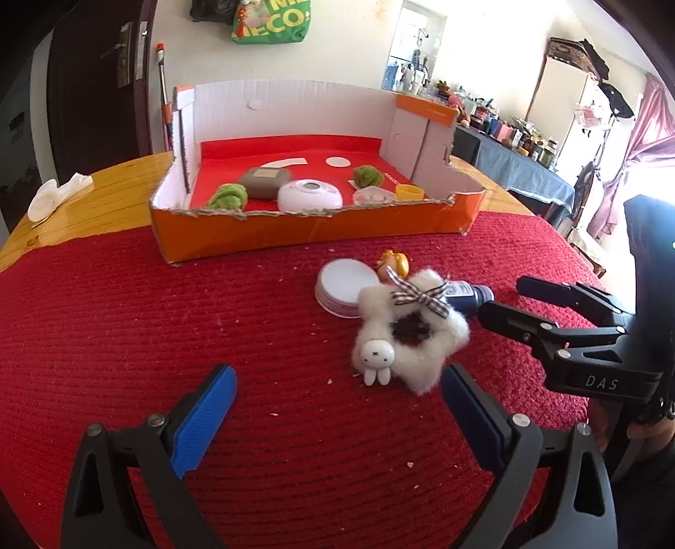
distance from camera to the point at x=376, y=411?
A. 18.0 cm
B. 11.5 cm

B.

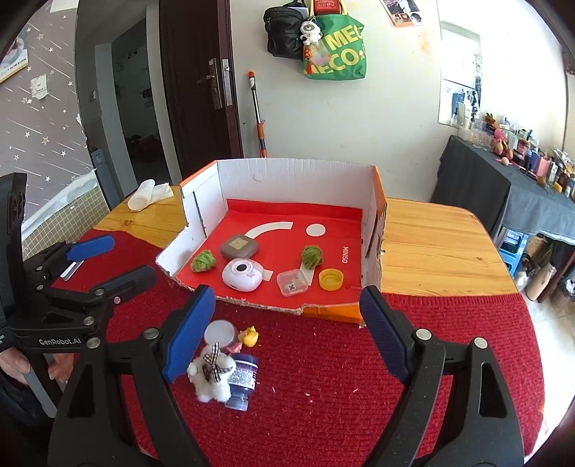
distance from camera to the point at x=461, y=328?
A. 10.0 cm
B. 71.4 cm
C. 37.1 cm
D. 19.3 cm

D.

